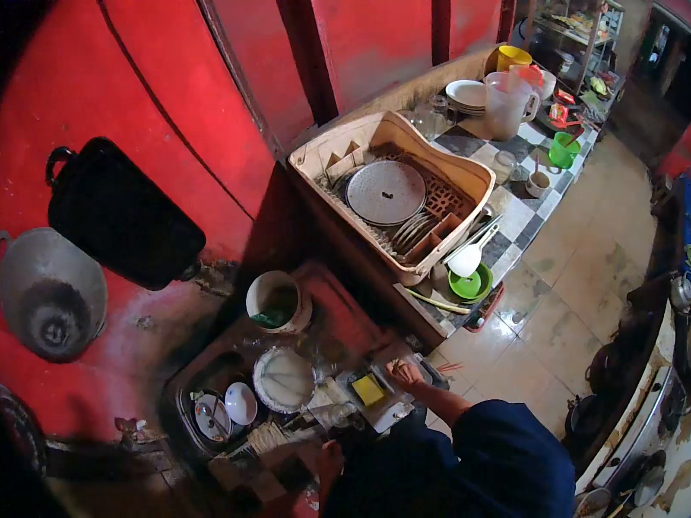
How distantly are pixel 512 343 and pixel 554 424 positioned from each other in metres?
0.591

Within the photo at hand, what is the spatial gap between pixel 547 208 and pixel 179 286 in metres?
1.165

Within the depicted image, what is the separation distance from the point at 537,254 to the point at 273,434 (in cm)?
160.9

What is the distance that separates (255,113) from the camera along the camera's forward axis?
1.936 feet

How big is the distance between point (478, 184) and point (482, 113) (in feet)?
1.206

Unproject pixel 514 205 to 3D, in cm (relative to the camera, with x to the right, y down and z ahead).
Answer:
(48.5, -15.6, 64.7)

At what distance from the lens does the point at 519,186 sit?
0.662 meters

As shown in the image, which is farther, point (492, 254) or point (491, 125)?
point (491, 125)

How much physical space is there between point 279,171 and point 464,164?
552mm

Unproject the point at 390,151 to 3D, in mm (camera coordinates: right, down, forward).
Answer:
(135, -334, 774)

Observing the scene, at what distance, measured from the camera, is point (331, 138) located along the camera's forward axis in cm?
69.1

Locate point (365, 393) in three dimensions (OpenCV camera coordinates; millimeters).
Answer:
(48, 394, 710)

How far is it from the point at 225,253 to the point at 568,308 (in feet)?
6.095

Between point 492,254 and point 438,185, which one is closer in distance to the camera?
point 492,254

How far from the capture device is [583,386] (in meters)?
0.951

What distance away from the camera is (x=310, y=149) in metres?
0.680

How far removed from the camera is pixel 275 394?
77.8 cm

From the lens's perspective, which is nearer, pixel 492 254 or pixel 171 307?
pixel 492 254

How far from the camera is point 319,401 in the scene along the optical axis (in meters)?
0.763

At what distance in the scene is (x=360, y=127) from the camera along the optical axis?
2.326 ft

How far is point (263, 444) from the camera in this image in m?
0.719
